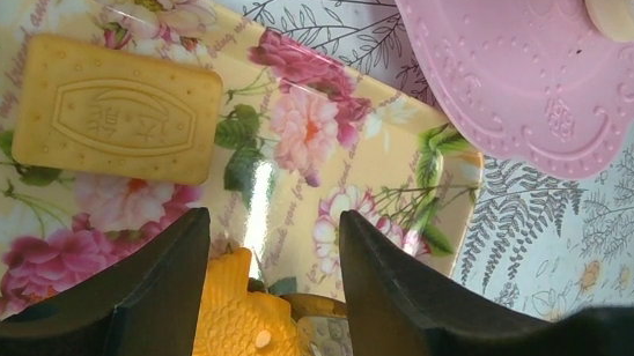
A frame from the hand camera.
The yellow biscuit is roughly 35mm across.
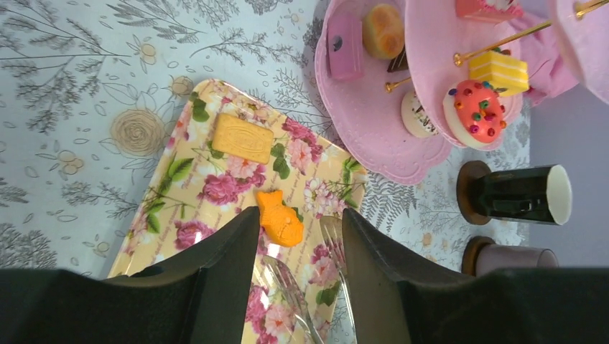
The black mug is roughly 73mm across.
